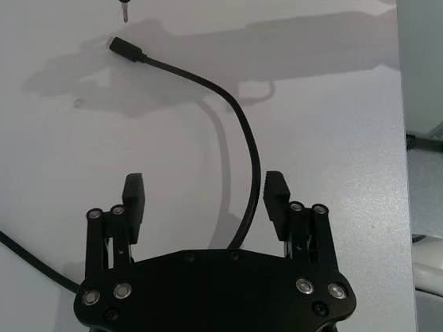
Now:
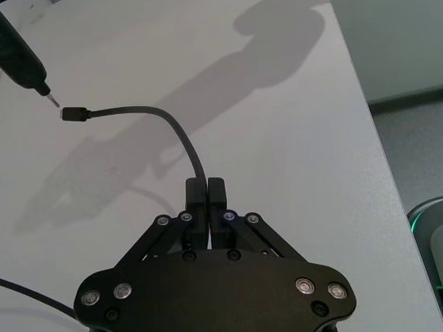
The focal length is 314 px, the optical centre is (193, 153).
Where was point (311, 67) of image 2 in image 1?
[359, 73]
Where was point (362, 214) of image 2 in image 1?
[370, 256]
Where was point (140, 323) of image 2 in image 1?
on the gripper
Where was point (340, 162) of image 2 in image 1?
[362, 191]
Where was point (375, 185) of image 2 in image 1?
[392, 230]
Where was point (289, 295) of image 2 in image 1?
on the gripper
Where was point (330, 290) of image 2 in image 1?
on the gripper
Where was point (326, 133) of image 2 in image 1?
[356, 153]
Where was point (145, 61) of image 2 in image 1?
out of view
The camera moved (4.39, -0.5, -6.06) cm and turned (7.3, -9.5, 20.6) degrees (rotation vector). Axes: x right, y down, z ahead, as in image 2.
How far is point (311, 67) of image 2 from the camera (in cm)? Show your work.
In image 1: (359, 73)
Lens distortion: small
Corrected for the turn = (359, 73) rotated by (-7.3, 9.5, -20.6) degrees = (388, 43)
Disparity in x = 388 - 311 = 77 px
Pixels from centre = 388 - 193 = 195 px
Depth = (focal length * move right - pixels from centre * move ahead) / disparity = (314 * 4.39 - 195 * (-6.06)) / 77 = (1378.46 - (-1181.7)) / 77 = 2560.16 / 77 = 33.2 cm
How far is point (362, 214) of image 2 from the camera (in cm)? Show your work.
In image 1: (370, 256)
Lens distortion: small
Corrected for the turn = (370, 256) rotated by (-7.3, 9.5, -20.6) degrees = (494, 225)
Disparity in x = 494 - 362 = 132 px
Pixels from centre = 494 - 193 = 301 px
Depth = (focal length * move right - pixels from centre * move ahead) / disparity = (314 * 4.39 - 301 * (-6.06)) / 132 = (1378.46 - (-1824.06)) / 132 = 3202.52 / 132 = 24.3 cm
